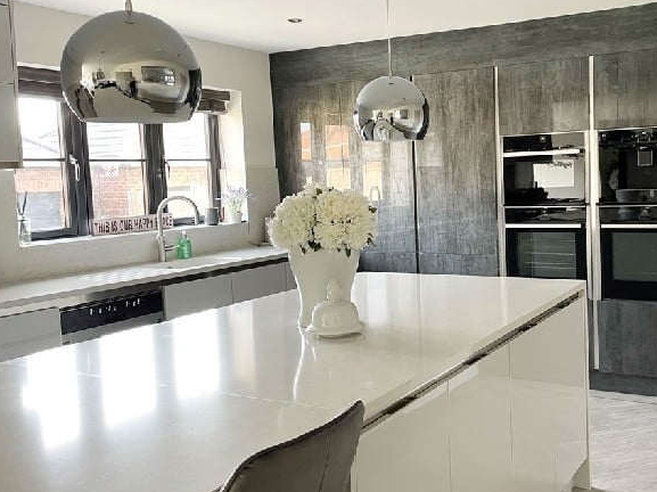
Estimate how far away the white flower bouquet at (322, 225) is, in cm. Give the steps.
Opposite edges: (268, 223), (377, 225)
Physical size ~ 33.6 cm
Size in the image = sqrt((377 - 268)**2 + (225 - 223)**2) = 109 px
Focal length ~ 760 px
Distance = focal length * physical size / size in the image = 760 * 33.6 / 109 = 234.3 cm
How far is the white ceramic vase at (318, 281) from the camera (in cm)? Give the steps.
Opposite edges: (308, 251), (308, 328)
Physical size ~ 24.6 cm
Size in the image = 328 - 251 = 77 px
Distance = focal length * physical size / size in the image = 760 * 24.6 / 77 = 242.8 cm
